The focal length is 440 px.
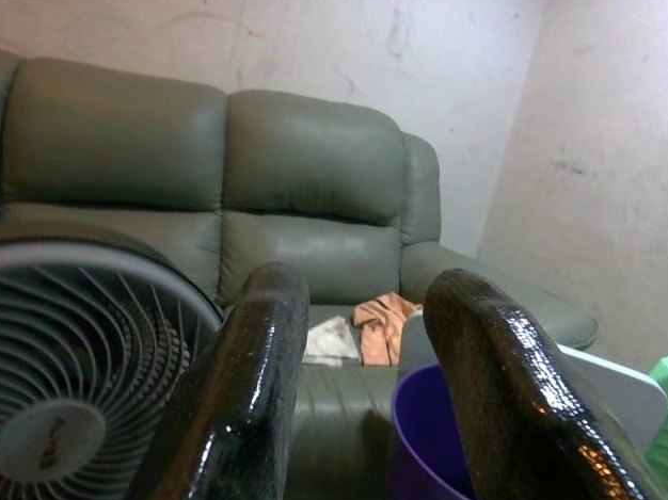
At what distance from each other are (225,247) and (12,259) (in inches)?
34.41

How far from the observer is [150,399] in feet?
1.12

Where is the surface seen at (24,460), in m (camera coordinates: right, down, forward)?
(-0.217, 0.147, 0.303)

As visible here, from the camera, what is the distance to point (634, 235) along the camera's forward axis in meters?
1.15

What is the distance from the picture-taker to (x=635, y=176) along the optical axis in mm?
1163

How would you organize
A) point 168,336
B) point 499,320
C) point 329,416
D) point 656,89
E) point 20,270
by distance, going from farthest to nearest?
1. point 656,89
2. point 329,416
3. point 168,336
4. point 20,270
5. point 499,320

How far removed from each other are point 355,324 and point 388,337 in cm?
8.8

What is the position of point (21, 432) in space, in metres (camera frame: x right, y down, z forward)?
(-0.216, 0.126, 0.299)

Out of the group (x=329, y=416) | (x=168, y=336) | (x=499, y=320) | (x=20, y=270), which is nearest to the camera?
(x=499, y=320)

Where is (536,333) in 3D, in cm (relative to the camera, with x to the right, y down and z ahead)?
(3.2, 1.3, 6.7)

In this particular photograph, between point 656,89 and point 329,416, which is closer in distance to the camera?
point 329,416

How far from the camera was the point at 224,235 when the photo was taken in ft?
3.76

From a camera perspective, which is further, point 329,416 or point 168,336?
point 329,416

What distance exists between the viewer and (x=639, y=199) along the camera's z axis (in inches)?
45.22

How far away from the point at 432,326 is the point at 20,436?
13.04 inches

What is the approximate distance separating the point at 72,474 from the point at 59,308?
0.437 feet

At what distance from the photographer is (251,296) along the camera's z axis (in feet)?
0.25

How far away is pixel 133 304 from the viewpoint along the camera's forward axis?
1.014 feet

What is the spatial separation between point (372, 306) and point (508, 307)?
1.02m

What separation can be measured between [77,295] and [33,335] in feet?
0.12

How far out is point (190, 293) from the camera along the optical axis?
33.5cm

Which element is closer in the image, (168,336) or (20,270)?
(20,270)

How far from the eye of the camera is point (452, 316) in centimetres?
8.6
